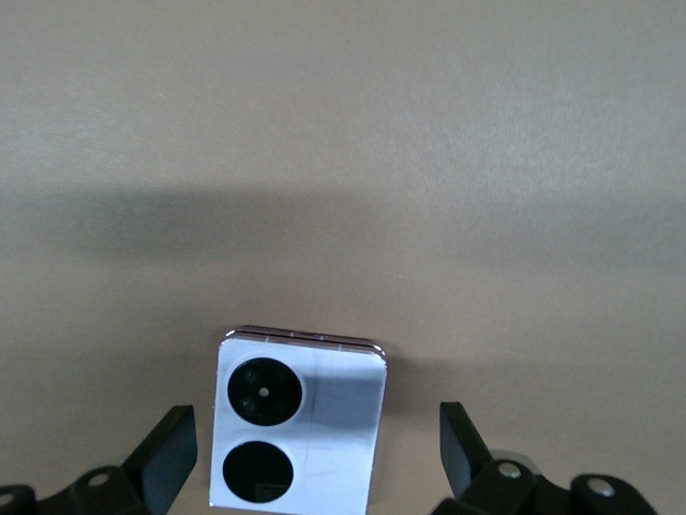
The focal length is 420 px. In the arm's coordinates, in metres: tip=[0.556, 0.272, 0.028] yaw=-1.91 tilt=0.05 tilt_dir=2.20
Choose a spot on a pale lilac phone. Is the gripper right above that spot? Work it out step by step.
Pale lilac phone: pixel (323, 418)
Going straight down, the gripper lands at: (321, 392)
Error right in the image ≈ 0.000 m
Error up in the image ≈ -0.013 m
Image right, in the arm's axes = (cos(yaw), sin(yaw)) = (cos(-1.91), sin(-1.91)) = (-0.333, -0.943)
Image up, in the arm's axes = (-sin(yaw), cos(yaw)) = (0.943, -0.333)
Move = error right × image right + error up × image up = 0.000 × (-0.333, -0.943) + (-0.013) × (0.943, -0.333) = (-0.012, 0.004) m
Target = tip + move = (0.556, 0.272) + (-0.012, 0.004) = (0.544, 0.276) m
Length of the move = √((-0.012)² + 0.004²) = 0.013 m
Lined up (within 0.02 m)? 0.013 < 0.02, so yes
